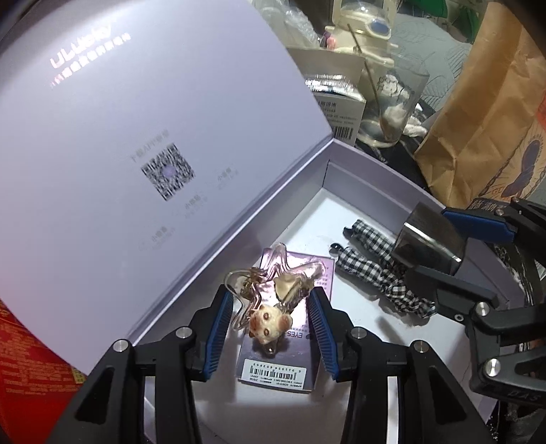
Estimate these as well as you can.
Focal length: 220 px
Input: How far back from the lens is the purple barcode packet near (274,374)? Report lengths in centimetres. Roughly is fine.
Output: ~11 centimetres
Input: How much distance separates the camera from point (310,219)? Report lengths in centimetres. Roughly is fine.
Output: ~18 centimetres
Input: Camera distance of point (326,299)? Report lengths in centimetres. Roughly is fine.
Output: ~10 centimetres
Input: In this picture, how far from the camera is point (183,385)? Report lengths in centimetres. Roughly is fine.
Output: ~5 centimetres
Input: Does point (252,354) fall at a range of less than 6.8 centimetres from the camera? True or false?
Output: false
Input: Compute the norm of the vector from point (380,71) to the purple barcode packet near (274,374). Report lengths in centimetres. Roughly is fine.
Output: ~33 centimetres
